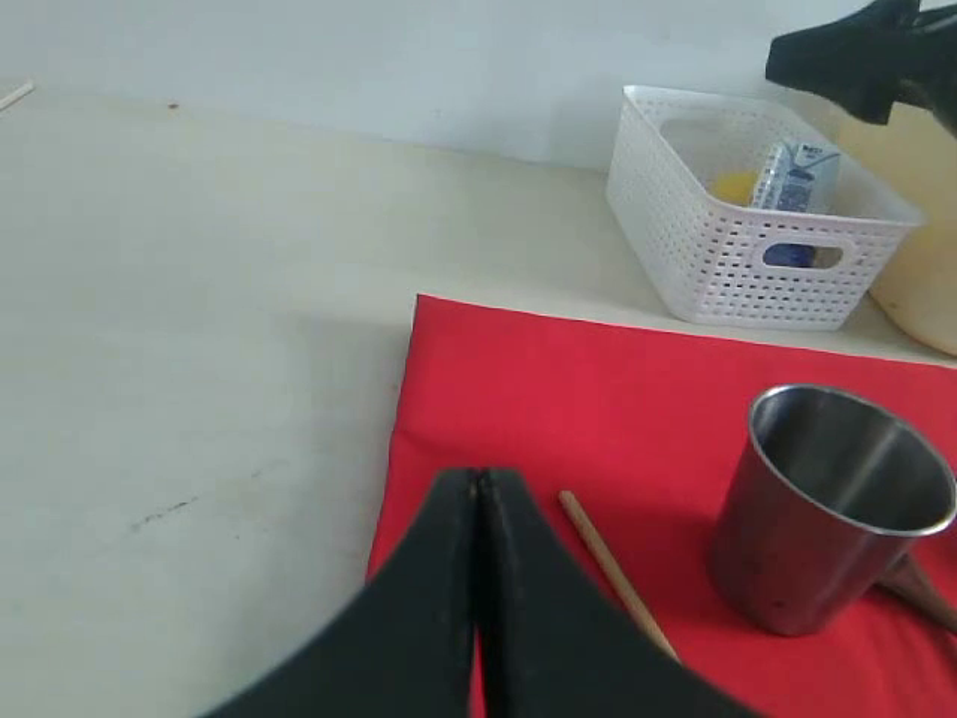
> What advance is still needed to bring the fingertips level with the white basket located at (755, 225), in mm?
333
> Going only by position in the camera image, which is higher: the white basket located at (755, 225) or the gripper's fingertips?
the white basket located at (755, 225)
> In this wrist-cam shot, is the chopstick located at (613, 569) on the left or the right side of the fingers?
right
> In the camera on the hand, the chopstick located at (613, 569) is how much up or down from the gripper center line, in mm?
down by 134
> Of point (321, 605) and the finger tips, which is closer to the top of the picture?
the finger tips
